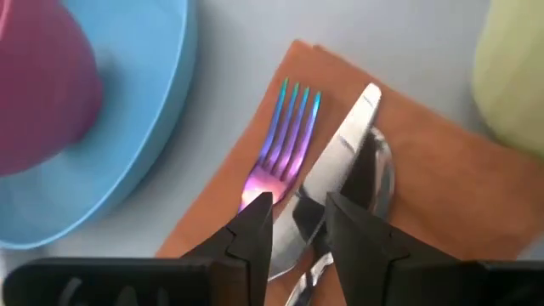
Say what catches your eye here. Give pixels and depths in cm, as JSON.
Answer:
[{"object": "spoon", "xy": [380, 166], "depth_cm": 11.0}, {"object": "knife", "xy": [345, 139], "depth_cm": 11.7}, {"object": "fork", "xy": [280, 145], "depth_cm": 13.7}]

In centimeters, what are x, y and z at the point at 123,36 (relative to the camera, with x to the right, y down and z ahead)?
(-12.7, -10.2, 23.4)

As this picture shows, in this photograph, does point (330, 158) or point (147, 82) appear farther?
point (147, 82)

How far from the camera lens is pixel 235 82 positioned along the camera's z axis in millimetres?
176

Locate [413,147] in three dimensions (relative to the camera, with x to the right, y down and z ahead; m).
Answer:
(0.056, -0.003, 0.108)

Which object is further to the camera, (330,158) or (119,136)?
(119,136)

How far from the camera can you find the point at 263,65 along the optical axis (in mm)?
170

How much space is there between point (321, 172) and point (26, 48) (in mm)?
165

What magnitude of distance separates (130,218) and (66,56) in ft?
0.357

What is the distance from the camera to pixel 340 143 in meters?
0.119

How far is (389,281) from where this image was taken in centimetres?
5.9

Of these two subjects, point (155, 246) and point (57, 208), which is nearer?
point (155, 246)

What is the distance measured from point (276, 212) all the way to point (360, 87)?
0.228 feet

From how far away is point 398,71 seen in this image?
0.133 meters

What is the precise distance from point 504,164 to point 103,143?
245mm

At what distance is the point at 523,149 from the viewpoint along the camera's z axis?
0.092 meters

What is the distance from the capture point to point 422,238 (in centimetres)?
10.1

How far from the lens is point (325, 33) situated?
0.156 meters
